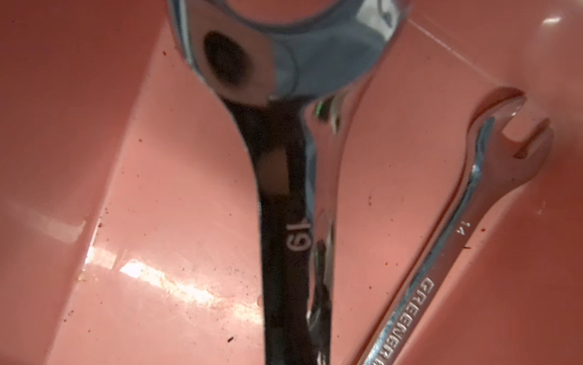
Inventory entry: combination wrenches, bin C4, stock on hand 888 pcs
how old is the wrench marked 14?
Can't tell its age from the photo.
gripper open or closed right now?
Can't tell, no gripper in view.
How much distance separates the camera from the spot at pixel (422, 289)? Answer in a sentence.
Along the camera's viewing axis, the spot at pixel (422, 289) is 0.14 metres out.
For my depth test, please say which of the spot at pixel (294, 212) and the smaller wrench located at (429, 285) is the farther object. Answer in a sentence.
In terms of distance to the camera, between the spot at pixel (294, 212) and the smaller wrench located at (429, 285) the larger belongs to the smaller wrench located at (429, 285).
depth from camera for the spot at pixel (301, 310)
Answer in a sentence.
The spot at pixel (301, 310) is at a depth of 0.07 metres.
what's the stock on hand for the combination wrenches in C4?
888 pcs
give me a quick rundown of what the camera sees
Two shiny metal wrenches against a glossy pinkish-red surface that looks like the inside of a plastic bin. The one marked 19 is close to the camera and a bit blurry, and the one marked 14 is off to the right with its open end up. There are small dark specks on the surface and a bright glare at lower left.
